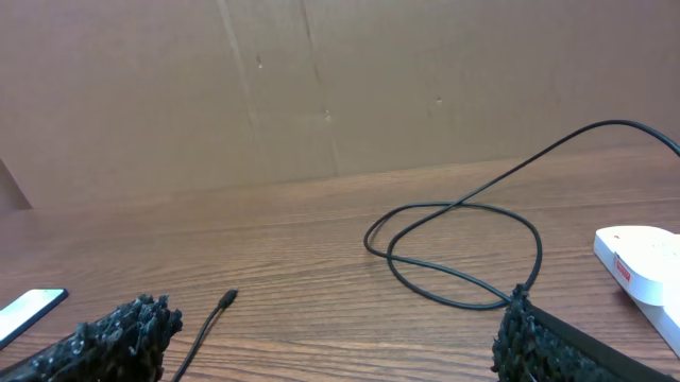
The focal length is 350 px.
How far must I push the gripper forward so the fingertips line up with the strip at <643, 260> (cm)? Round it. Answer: roughly 15 centimeters
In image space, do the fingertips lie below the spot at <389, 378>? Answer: no
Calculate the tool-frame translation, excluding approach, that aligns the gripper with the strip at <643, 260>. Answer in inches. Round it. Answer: right 9 inches, then down 3 inches
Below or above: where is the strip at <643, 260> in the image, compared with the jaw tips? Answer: above
